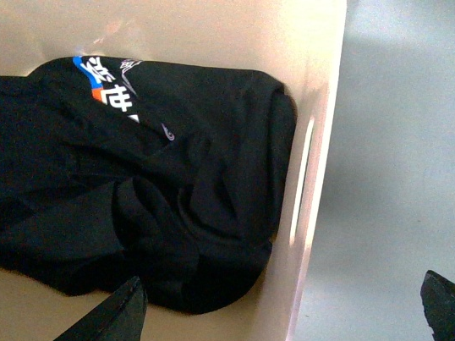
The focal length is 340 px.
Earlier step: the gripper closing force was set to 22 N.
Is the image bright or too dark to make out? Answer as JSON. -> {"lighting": "bright"}
how much do we shift the wrist sideways to center the fingers on the crumpled black printed garment at x=147, y=195
Measure in millimeters. -> left by 107
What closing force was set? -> The closing force was set to 22 N.
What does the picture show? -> A crumpled black cloth item with a colourful print lies inside a tan open container on a grey surface, with dark gripper tips at the lower edge.
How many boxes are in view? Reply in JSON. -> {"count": 1}
How much distance separates the camera from the crumpled black printed garment at x=147, y=195? Measure in millimeters. Just the number. -> 328
